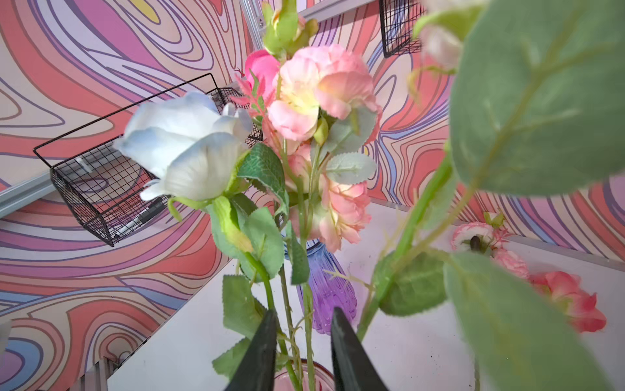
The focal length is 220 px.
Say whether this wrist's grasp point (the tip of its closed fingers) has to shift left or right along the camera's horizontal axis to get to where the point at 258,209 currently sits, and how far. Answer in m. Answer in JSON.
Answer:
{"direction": "left", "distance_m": 0.026}

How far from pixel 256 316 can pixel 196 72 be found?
582 mm

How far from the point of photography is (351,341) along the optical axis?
0.235 ft

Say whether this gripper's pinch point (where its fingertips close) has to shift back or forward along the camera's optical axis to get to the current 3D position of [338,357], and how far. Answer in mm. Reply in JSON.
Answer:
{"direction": "back", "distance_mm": 20}

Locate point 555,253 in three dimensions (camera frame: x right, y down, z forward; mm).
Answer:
(470, 101, 402)

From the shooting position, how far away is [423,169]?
1.743 ft

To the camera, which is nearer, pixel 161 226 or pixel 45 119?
pixel 45 119

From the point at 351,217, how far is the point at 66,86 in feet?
1.851

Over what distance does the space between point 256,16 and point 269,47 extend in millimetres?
582

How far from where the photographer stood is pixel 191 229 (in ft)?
2.010

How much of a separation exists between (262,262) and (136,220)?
39.1cm

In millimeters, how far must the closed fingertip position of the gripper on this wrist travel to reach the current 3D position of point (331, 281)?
277

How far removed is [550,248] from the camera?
41.2cm

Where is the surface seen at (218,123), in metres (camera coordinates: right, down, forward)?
(-0.042, -0.035, 0.115)

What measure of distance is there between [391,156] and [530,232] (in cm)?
31.0

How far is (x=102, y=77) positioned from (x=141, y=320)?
1.770 feet

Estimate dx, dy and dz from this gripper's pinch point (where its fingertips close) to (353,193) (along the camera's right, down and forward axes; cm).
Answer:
(3.5, -5.1, 4.3)

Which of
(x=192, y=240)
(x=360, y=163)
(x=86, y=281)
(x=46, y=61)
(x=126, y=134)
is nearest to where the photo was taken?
(x=126, y=134)

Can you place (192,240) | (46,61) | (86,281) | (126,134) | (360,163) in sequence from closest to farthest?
(126,134) < (360,163) < (46,61) < (86,281) < (192,240)

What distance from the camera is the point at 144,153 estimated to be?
0.109 meters

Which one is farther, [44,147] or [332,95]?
[44,147]

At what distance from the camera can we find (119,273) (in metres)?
0.517

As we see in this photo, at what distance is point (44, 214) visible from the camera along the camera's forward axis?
0.416 metres

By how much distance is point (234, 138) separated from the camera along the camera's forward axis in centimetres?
11.8

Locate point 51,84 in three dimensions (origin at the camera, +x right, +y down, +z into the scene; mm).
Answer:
(-440, -185, 387)

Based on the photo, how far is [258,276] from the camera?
15.0 cm

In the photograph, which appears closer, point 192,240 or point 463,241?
point 463,241
